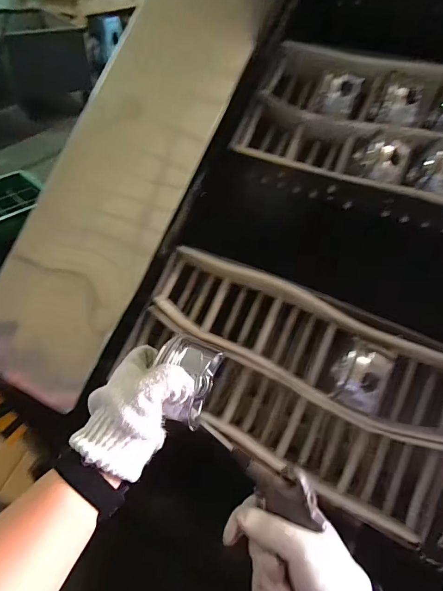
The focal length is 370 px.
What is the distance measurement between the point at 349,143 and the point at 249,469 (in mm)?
481

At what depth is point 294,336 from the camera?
0.547 meters

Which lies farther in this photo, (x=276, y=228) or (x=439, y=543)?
(x=276, y=228)

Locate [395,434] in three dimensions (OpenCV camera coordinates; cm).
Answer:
(19.9, 15.9, 41.7)

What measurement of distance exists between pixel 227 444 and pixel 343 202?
1.364 feet

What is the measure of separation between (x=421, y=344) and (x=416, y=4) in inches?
23.78

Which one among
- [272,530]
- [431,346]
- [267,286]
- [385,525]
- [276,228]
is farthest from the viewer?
[276,228]

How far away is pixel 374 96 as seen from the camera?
0.576 m

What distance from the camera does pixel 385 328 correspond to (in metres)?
0.482

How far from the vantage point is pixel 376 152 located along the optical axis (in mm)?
509

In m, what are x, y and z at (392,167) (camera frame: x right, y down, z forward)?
(0.235, -0.175, 0.515)

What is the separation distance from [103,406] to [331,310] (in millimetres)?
323

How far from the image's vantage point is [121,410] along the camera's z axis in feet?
1.000

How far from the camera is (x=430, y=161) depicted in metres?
0.493

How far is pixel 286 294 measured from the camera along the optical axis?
0.528 meters

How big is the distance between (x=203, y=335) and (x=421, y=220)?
0.358 meters

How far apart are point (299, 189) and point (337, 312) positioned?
222 mm

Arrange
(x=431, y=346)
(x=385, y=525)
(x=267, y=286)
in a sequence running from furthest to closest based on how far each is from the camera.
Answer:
(x=267, y=286)
(x=431, y=346)
(x=385, y=525)

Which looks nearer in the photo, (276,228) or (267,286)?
(267,286)

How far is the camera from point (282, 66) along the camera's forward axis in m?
0.631

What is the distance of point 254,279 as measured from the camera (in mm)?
541

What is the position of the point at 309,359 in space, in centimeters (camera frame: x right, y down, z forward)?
(12.4, 9.1, 51.8)

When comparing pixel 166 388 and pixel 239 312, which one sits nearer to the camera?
pixel 166 388
